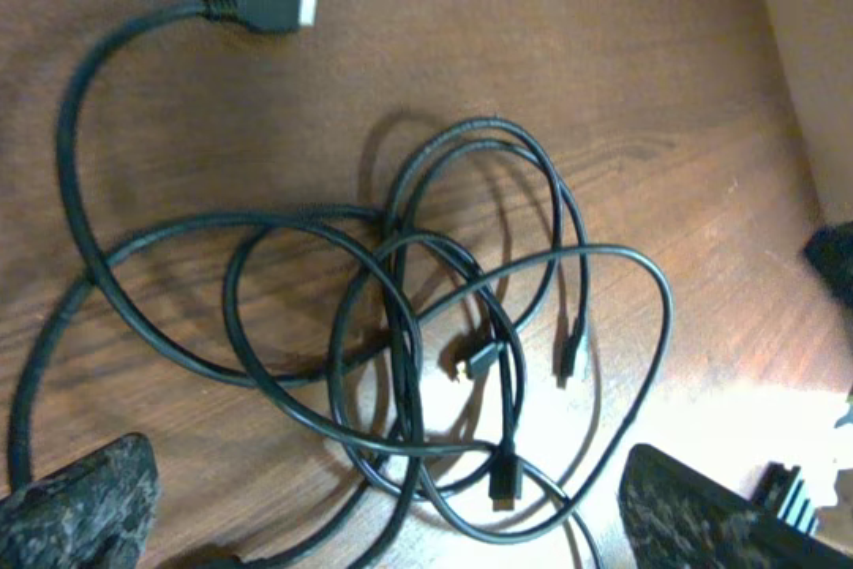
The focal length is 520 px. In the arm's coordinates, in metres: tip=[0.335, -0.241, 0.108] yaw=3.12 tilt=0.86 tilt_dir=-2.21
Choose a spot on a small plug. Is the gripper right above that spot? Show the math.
Small plug: at (509, 473)
Where the gripper would land: (215, 429)
Gap right in the image ≈ 0.136 m
Gap up in the image ≈ -0.023 m
Image right, in the arm's axes = (cos(yaw), sin(yaw)) = (cos(3.12), sin(3.12)) = (-1.000, 0.022)
Image up, in the arm's axes = (-sin(yaw), cos(yaw)) = (-0.022, -1.000)
Move = gap right × image right + gap up × image up = 0.136 × (-1.000, 0.022) + (-0.023) × (-0.022, -1.000) = (-0.135, 0.026) m
Goal = tip + move = (0.335, -0.241) + (-0.135, 0.026) = (0.200, -0.215) m
Length of the move = √((-0.135)² + 0.026²) = 0.137 m
Lined up (within 0.02 m)? 0.137 ≥ 0.02, so no
